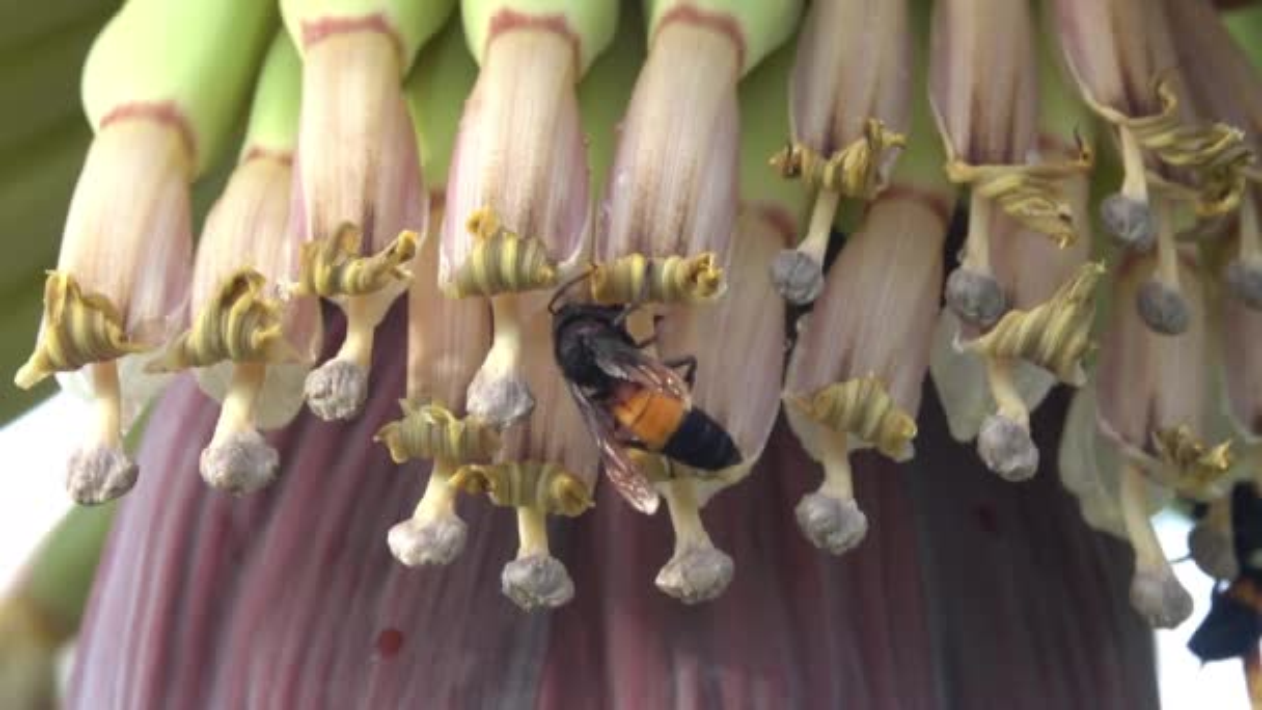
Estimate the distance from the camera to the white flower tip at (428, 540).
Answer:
12 inches.
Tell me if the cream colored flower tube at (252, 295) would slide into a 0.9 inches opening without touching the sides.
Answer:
Yes.
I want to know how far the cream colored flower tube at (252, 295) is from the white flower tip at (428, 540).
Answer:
1 inch.
